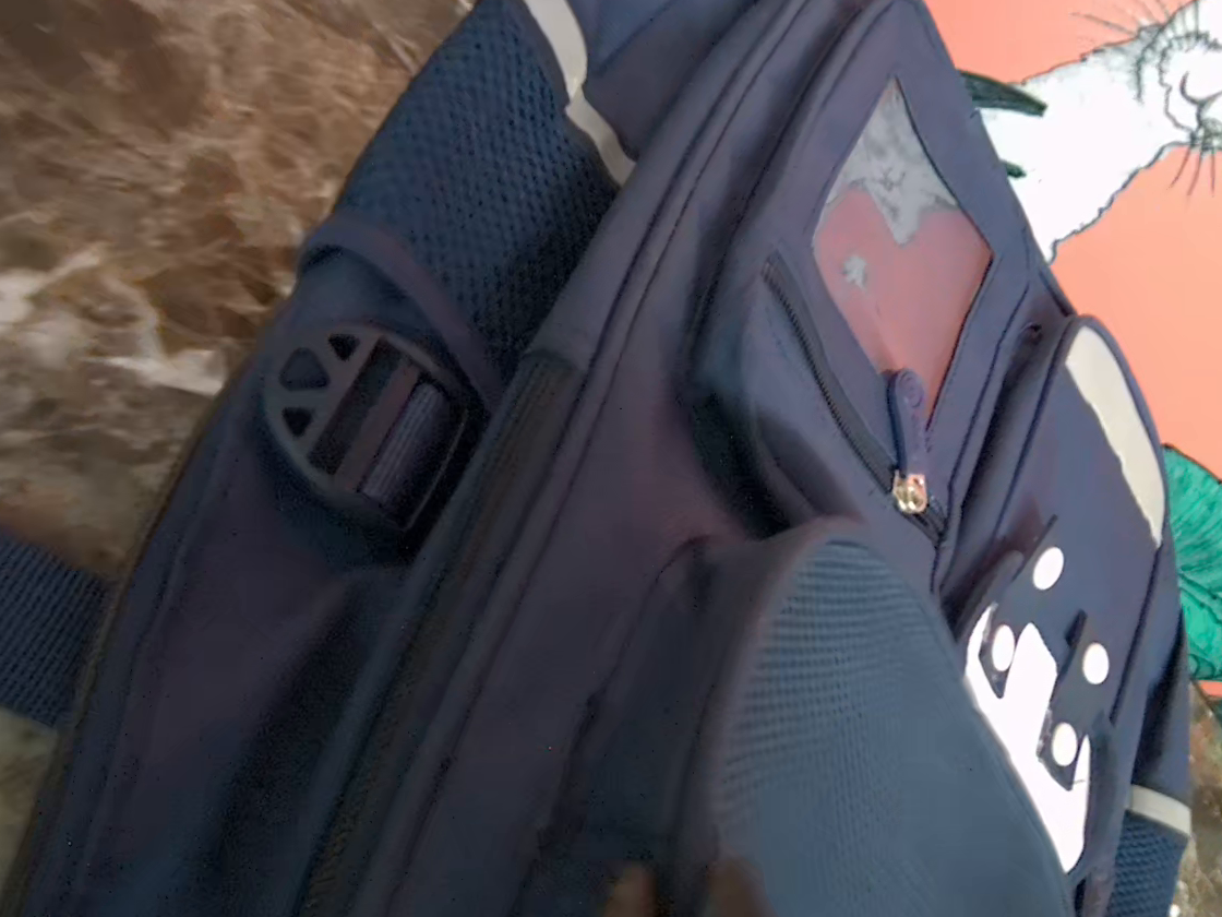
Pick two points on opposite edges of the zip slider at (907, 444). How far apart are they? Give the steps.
True span ≈ 3.7 cm
Opposite edges: (905, 369), (910, 514)
Apparent span = √((910 − 905)² + (514 − 369)²) = 145 px
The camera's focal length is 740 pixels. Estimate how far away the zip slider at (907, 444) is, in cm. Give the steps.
Distance = focal length × true span / apparent span = 740 × 3.7 / 145 = 18.9 cm
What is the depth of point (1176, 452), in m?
0.424
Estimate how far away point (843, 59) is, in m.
0.181
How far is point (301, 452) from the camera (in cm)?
12.1
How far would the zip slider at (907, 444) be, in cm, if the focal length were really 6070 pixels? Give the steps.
Distance = focal length × true span / apparent span = 6070 × 3.7 / 145 = 154.9 cm
